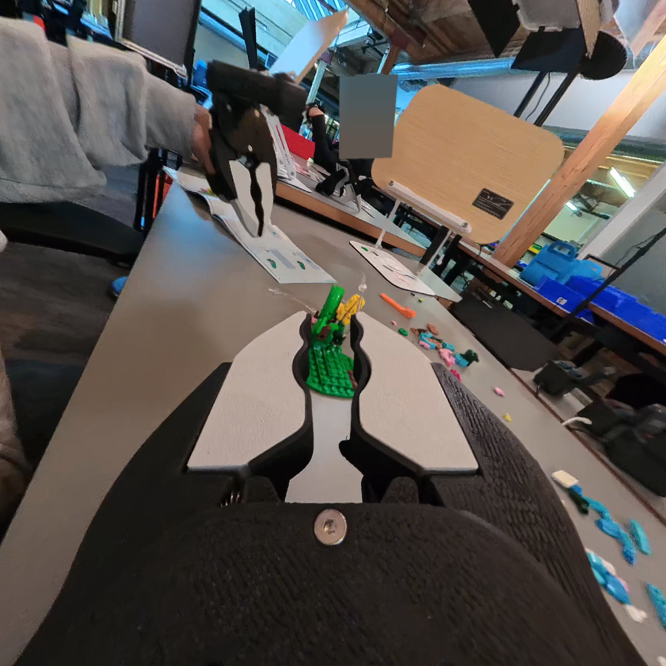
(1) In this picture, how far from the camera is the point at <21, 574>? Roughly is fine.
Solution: 0.1 meters
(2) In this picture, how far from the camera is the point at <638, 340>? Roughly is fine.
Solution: 1.3 meters
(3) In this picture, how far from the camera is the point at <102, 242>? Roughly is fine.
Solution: 0.3 meters
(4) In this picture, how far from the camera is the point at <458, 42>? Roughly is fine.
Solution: 5.0 meters
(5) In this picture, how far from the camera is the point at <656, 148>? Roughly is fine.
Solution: 2.9 meters
